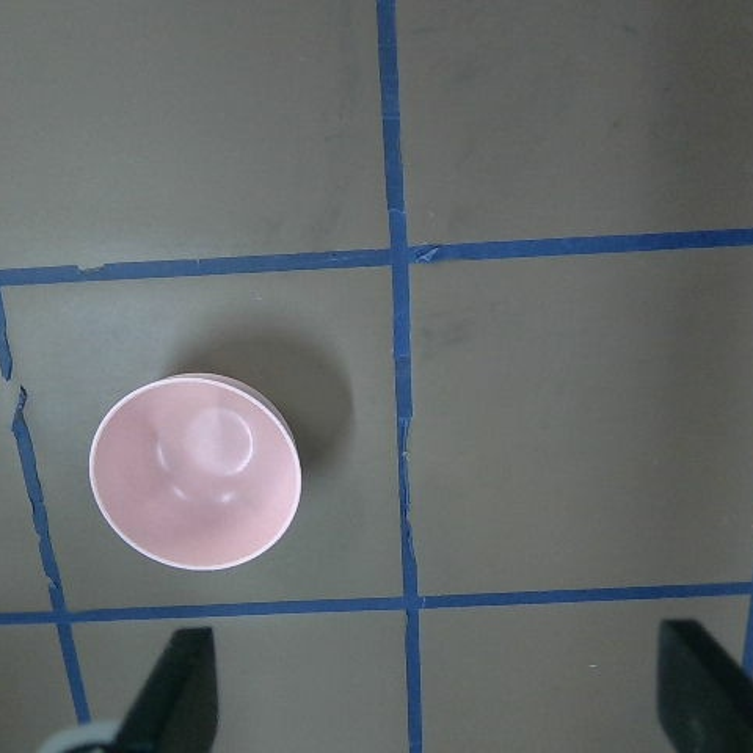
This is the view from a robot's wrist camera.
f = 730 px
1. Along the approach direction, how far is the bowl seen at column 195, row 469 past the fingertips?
11.9 in
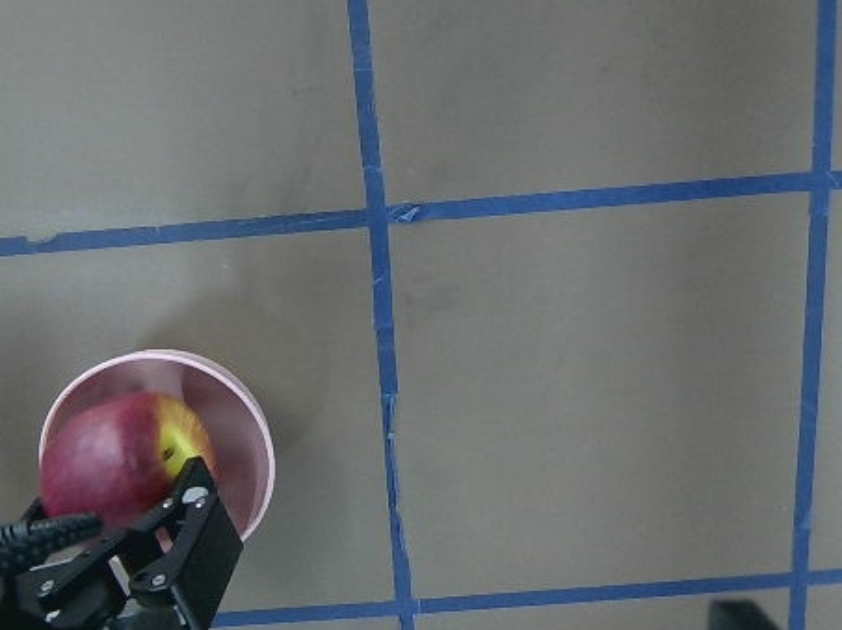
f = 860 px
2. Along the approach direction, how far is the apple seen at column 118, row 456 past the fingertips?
8.9 in
